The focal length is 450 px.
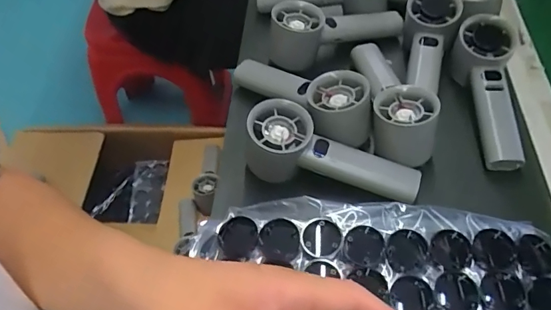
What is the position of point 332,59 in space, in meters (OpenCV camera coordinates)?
(0.067, -0.112, 0.522)

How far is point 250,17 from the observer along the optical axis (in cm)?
58.7

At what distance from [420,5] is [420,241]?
279mm

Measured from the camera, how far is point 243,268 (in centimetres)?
24.8

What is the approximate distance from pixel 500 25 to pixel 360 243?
287 millimetres

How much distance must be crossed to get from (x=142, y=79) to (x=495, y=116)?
1441 millimetres

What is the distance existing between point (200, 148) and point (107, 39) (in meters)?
0.327

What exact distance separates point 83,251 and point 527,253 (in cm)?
30.6

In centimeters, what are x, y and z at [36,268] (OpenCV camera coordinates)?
(-15.0, 7.1, 29.0)

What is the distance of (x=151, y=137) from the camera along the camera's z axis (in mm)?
1045

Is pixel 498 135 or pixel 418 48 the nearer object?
pixel 498 135

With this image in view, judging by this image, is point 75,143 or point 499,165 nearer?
point 499,165

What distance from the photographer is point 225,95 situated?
1.136 metres

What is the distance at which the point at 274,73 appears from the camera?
47.1 centimetres

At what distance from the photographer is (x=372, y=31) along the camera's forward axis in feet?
1.682

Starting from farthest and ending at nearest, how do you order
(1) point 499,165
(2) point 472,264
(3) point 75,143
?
(3) point 75,143 → (1) point 499,165 → (2) point 472,264

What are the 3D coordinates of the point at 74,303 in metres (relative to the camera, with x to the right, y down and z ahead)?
(-0.129, 0.095, 0.295)

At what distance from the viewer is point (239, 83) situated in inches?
19.41

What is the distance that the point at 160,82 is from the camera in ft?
5.361

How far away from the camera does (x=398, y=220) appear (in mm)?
336

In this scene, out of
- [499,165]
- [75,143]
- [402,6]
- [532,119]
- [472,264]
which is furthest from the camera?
[75,143]

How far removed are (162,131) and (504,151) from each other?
0.785 metres

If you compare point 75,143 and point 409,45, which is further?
point 75,143
